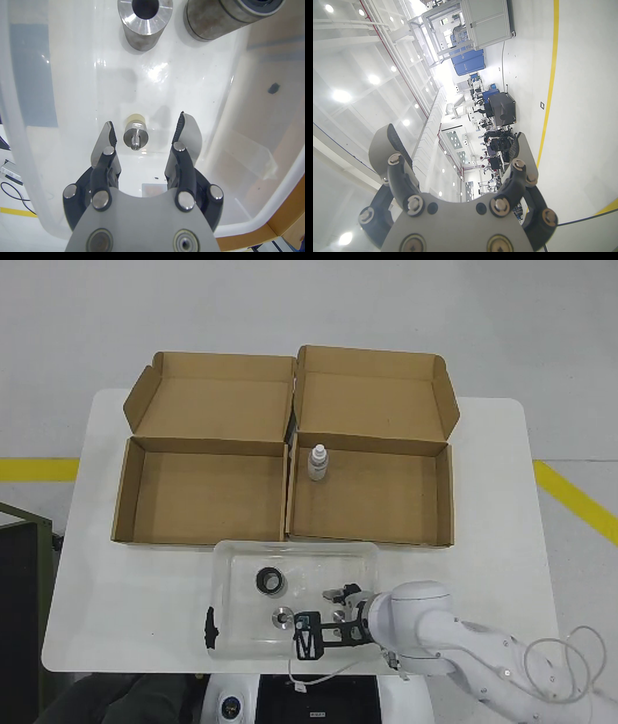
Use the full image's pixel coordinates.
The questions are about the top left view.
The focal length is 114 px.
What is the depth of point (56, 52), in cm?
11.8
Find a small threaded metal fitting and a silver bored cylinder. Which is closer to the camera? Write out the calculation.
Small threaded metal fitting: pixel (135, 137), depth ≈ 11.0 cm
Silver bored cylinder: pixel (144, 21), depth ≈ 7.5 cm
Compare the depths: 7.5 < 11.0
Answer: silver bored cylinder
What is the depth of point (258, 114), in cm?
11.0
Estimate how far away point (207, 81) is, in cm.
14.2
